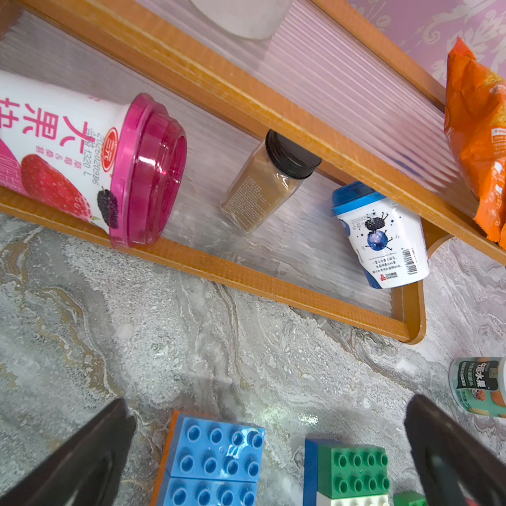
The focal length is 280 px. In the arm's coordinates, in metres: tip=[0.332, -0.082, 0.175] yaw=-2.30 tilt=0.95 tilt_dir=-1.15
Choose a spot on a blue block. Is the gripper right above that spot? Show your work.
Blue block: pixel (215, 450)
Spot straight below the gripper: (169, 385)
Error right in the image ≈ 0.027 m
Error up in the image ≈ -0.036 m
Image right, in the arm's axes = (cos(yaw), sin(yaw)) = (cos(-2.30), sin(-2.30)) = (-0.666, -0.746)
Image up, in the arm's axes = (-sin(yaw), cos(yaw)) = (0.746, -0.666)
Move = error right × image right + error up × image up = 0.027 × (-0.666, -0.746) + (-0.036) × (0.746, -0.666) = (-0.045, 0.004) m
Target = tip + move = (0.332, -0.082) + (-0.045, 0.004) = (0.287, -0.078) m
Distance to move = √((-0.045)² + 0.004²) = 0.045 m
Lined up (within 0.02 m)? 0.045 ≥ 0.02, so no
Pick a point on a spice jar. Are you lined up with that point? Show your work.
Spice jar: pixel (280, 164)
Spot straight below the gripper: (169, 385)
Error right in the image ≈ 0.035 m
Error up in the image ≈ 0.138 m
Image right, in the arm's axes = (cos(yaw), sin(yaw)) = (cos(-2.30), sin(-2.30)) = (-0.666, -0.746)
Image up, in the arm's axes = (-sin(yaw), cos(yaw)) = (0.746, -0.666)
Move = error right × image right + error up × image up = 0.035 × (-0.666, -0.746) + 0.138 × (0.746, -0.666) = (0.080, -0.118) m
Target = tip + move = (0.332, -0.082) + (0.080, -0.118) = (0.412, -0.200) m
Distance to move = √(0.080² + (-0.118)²) = 0.143 m
Lined up (within 0.02 m)? 0.143 ≥ 0.02, so no
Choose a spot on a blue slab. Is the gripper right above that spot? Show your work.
Blue slab: pixel (311, 443)
Spot straight below the gripper: (169, 385)
Error right in the image ≈ 0.130 m
Error up in the image ≈ -0.049 m
Image right, in the arm's axes = (cos(yaw), sin(yaw)) = (cos(-2.30), sin(-2.30)) = (-0.666, -0.746)
Image up, in the arm's axes = (-sin(yaw), cos(yaw)) = (0.746, -0.666)
Move = error right × image right + error up × image up = 0.130 × (-0.666, -0.746) + (-0.049) × (0.746, -0.666) = (-0.123, -0.064) m
Target = tip + move = (0.332, -0.082) + (-0.123, -0.064) = (0.209, -0.146) m
Distance to move = √((-0.123)² + (-0.064)²) = 0.139 m
Lined up (within 0.02 m)? 0.139 ≥ 0.02, so no
